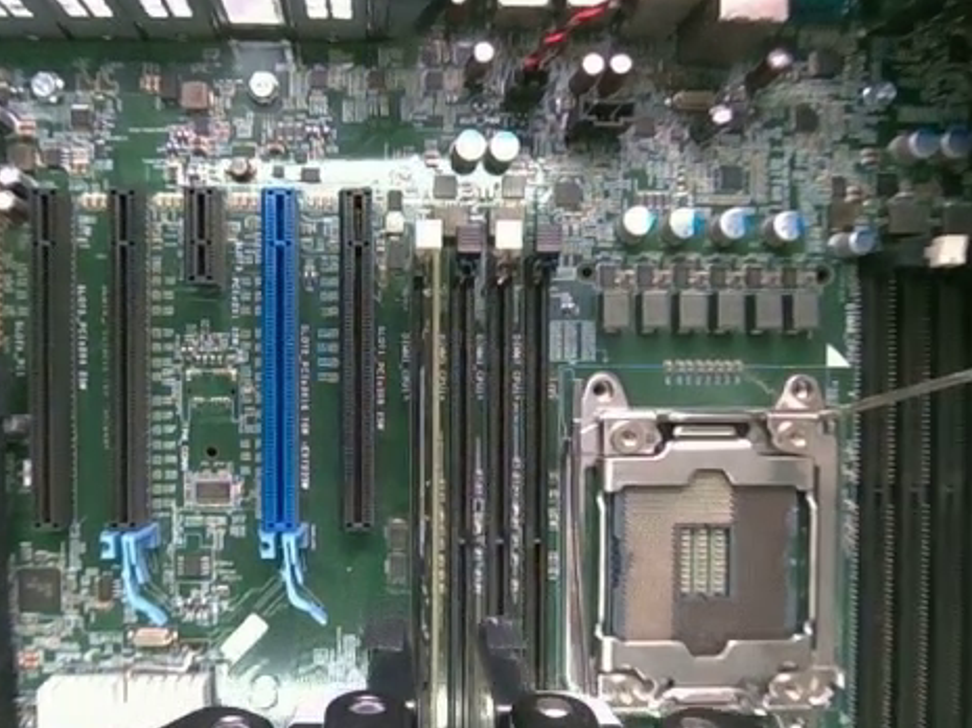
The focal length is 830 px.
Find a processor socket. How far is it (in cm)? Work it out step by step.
Location: (707, 549)
Edge pixels: (569, 553), (837, 553)
Apparent size = 837 - 569 = 268 px
Real size ≈ 7.5 cm
Distance = focal length * real size / apparent size = 830 * 7.5 / 268 = 23.2 cm
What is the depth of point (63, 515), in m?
0.22
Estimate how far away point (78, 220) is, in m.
0.22
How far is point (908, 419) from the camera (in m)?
0.23
